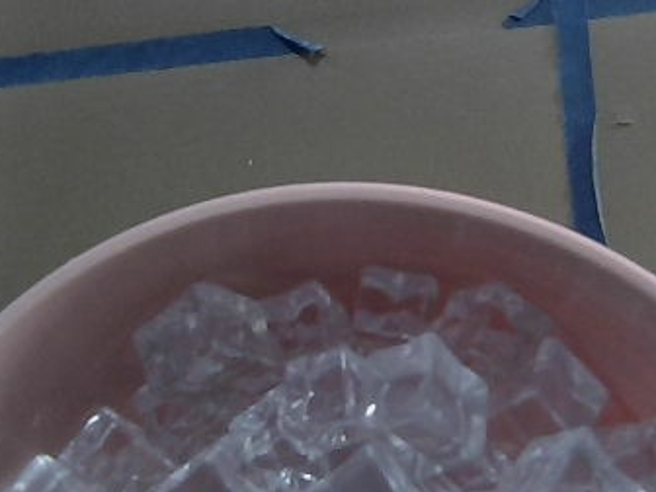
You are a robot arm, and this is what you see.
<question>Depth reading at pixel (106,225), in inches? Return JSON.</question>
<answer>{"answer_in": 11.2}</answer>
<question>Depth reading at pixel (178,174), in inches? Return JSON.</question>
<answer>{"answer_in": 11.1}</answer>
<question>Depth reading at pixel (547,180), in inches? Return JSON.</question>
<answer>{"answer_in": 10.5}</answer>
<question>Depth reading at pixel (549,131), in inches? Return JSON.</question>
<answer>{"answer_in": 10.6}</answer>
<question>Depth reading at pixel (649,125), in inches? Return JSON.</question>
<answer>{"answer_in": 10.4}</answer>
<question>Depth reading at pixel (537,457), in inches? Return JSON.</question>
<answer>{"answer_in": 7.6}</answer>
<question>Please report the distance between the lens and pixel (192,92). In inches, please. Return JSON.</question>
<answer>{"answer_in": 11.2}</answer>
